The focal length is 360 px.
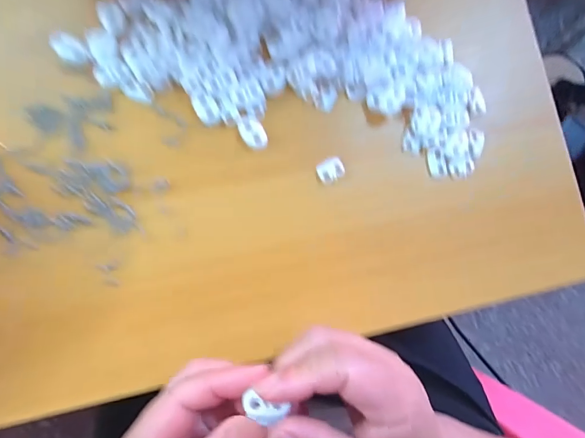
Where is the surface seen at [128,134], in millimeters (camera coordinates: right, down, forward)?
(-110, -56, 240)

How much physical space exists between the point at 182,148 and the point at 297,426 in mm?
179

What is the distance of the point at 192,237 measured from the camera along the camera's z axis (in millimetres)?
233

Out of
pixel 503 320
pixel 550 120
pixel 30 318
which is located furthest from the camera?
pixel 503 320

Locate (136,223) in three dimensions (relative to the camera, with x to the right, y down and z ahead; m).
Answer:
(-0.102, 0.003, 0.234)

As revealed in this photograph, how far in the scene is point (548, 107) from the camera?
0.280 m

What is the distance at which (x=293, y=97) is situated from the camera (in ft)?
0.842

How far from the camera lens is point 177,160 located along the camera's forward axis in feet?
0.786

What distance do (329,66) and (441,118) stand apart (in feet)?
0.292

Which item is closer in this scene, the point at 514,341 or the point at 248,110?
the point at 248,110

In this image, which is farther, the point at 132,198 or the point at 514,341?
the point at 514,341

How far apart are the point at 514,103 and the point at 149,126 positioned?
29.2 cm

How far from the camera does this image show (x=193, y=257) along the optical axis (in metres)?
0.233

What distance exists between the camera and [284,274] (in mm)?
240

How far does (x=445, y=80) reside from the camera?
0.262 meters

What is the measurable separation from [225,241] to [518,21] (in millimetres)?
294

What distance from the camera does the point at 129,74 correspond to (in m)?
0.240

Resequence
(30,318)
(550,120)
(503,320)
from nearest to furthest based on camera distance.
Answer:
(30,318) → (550,120) → (503,320)

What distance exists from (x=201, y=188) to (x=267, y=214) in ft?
0.153

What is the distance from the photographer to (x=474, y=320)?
0.804 m

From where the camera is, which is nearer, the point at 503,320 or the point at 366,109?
the point at 366,109

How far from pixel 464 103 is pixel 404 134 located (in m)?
0.051

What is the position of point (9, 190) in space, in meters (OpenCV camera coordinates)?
(-0.179, -0.018, 0.227)
